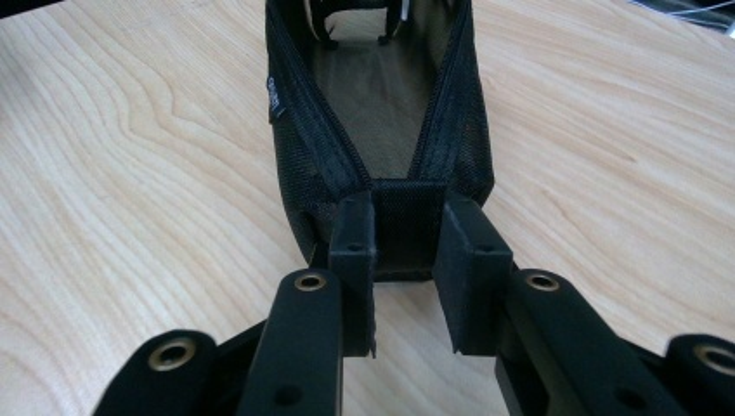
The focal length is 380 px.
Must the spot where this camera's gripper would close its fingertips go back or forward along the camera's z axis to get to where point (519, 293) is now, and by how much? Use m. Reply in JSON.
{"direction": "back", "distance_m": 0.043}

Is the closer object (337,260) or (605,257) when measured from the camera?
(337,260)

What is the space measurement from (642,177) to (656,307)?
0.08 m

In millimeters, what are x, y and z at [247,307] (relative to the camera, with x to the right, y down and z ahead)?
(-49, 41, 154)

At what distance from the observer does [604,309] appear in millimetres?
156

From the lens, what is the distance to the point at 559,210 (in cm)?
18.7

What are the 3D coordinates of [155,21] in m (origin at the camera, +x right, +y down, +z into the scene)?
(-0.168, -0.148, 0.297)

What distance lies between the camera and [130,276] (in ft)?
0.53

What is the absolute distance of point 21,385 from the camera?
136 millimetres

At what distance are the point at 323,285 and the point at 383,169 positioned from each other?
0.446 ft

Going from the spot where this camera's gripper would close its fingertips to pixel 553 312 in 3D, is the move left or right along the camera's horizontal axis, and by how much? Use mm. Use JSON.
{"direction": "right", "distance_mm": 23}

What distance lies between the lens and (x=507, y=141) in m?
0.22

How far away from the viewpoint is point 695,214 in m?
0.19

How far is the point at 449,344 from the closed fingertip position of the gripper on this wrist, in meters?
0.06

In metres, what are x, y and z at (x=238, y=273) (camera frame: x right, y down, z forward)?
(-0.056, 0.029, 0.164)

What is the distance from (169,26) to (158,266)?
219mm

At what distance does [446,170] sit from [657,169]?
17.5cm

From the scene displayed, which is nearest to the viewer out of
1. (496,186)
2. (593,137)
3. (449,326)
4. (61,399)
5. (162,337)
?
(162,337)

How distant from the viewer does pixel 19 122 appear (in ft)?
0.73

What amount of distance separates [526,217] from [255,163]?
142mm

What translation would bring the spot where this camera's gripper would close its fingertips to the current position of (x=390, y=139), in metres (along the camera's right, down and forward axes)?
(0.005, -0.045, 0.101)

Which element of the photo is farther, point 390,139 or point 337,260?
point 390,139

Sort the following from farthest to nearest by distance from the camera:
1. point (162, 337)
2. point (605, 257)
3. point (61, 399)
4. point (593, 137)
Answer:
point (593, 137) > point (605, 257) > point (61, 399) > point (162, 337)

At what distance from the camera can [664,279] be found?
164mm

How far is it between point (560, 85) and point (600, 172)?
0.08 metres

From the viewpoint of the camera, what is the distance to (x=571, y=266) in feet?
0.55

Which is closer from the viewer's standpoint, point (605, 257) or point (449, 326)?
point (449, 326)
